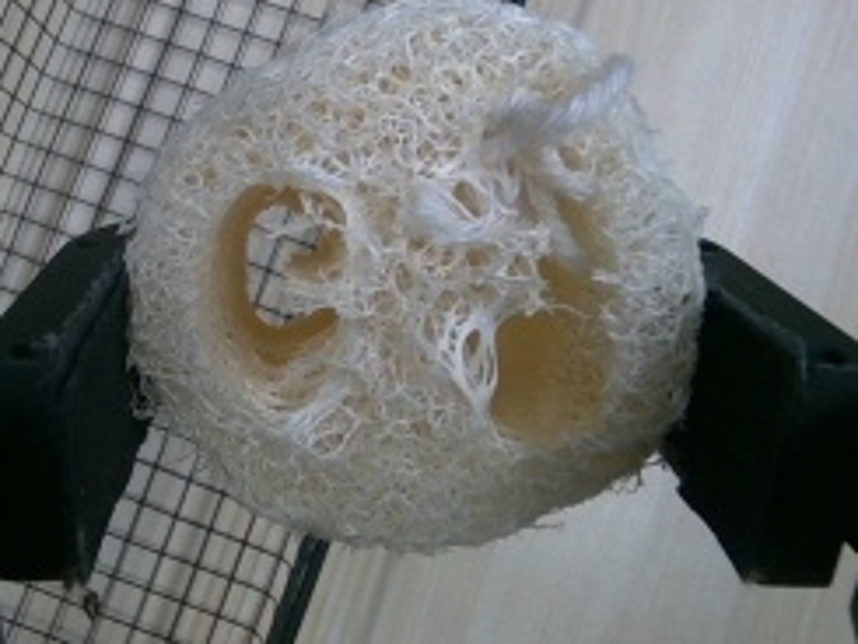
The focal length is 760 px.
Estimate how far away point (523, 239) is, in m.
0.078
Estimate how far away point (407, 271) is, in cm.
7.8
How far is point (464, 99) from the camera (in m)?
0.078
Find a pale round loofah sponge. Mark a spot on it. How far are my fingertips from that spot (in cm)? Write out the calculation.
Where the fingertips would meet: at (383, 274), depth ≈ 11.4 cm
Pale round loofah sponge: at (464, 386), depth ≈ 7.8 cm
Ahead = object depth - fingertip depth = 7.8 - 11.4 = -3.6 cm
Right of the fingertips ≈ 0.5 cm
Down from the fingertips ≈ 0.9 cm
Total distance = √(ahead² + right² + down²) = √((-3.6)² + 0.5² + 0.9²) = 3.7 cm
